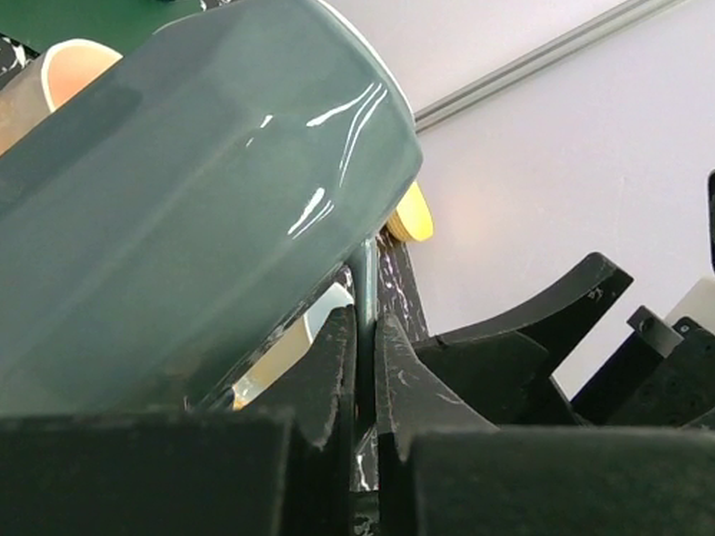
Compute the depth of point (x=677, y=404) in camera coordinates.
165mm
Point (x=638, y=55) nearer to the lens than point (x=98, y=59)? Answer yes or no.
No
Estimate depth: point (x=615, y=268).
200mm
